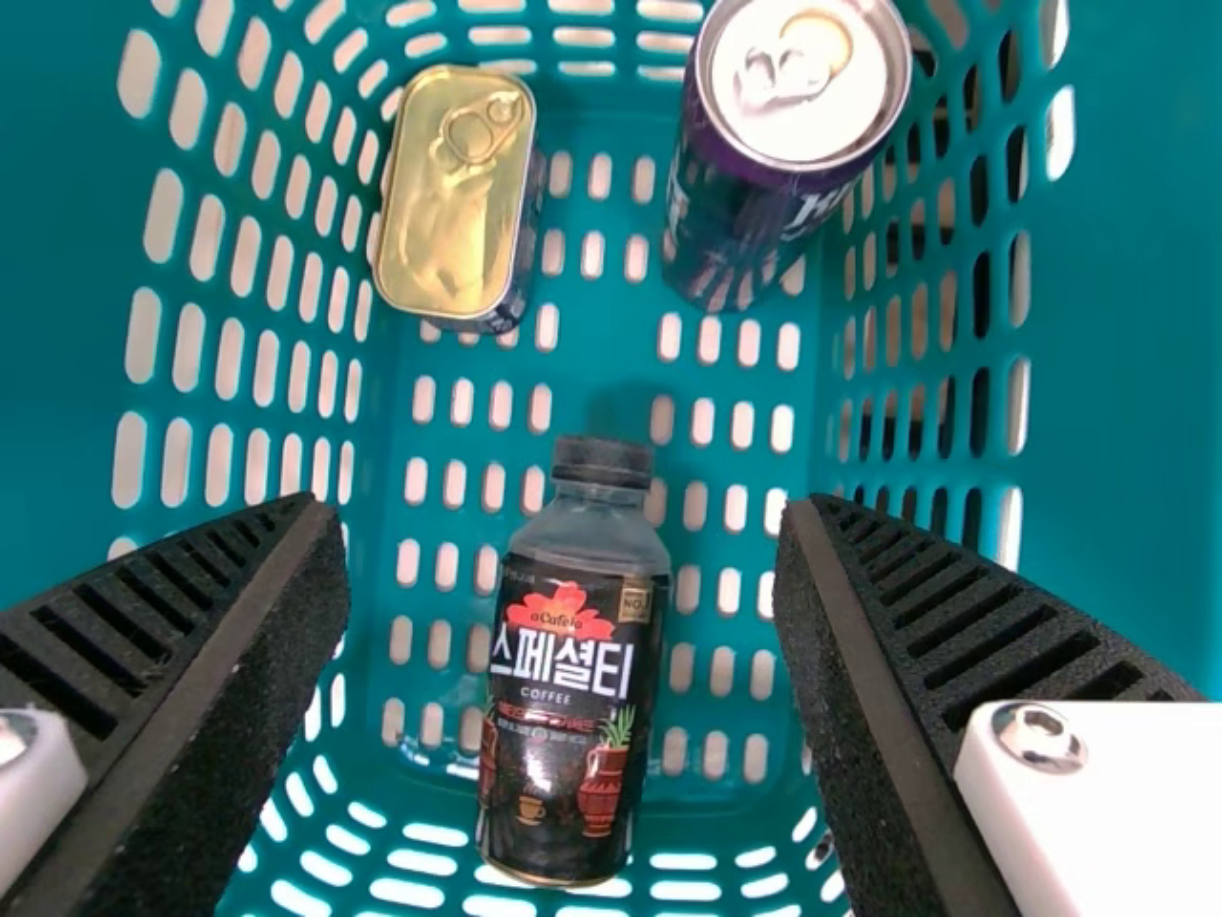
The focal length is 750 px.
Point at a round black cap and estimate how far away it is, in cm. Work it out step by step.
Pixel: (587, 459)
Edge pixels: (554, 456), (651, 467)
Size in the image = √((651 − 554)² + (467 − 456)²) = 98 px
Physical size ≈ 3.8 cm
Depth = focal length × physical size / size in the image = 750 × 3.8 / 98 = 29.1 cm
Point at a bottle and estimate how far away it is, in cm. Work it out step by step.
Pixel: (583, 600)
Edge pixels: (494, 650), (656, 673)
Size in the image = √((656 − 494)² + (673 − 650)²) = 164 px
Physical size ≈ 6.1 cm
Depth = focal length × physical size / size in the image = 750 × 6.1 / 164 = 27.9 cm
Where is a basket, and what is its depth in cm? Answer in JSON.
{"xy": [965, 367], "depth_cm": 21.7}
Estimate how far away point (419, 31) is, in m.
0.29
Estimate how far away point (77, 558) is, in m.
0.19
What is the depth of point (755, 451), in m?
0.34
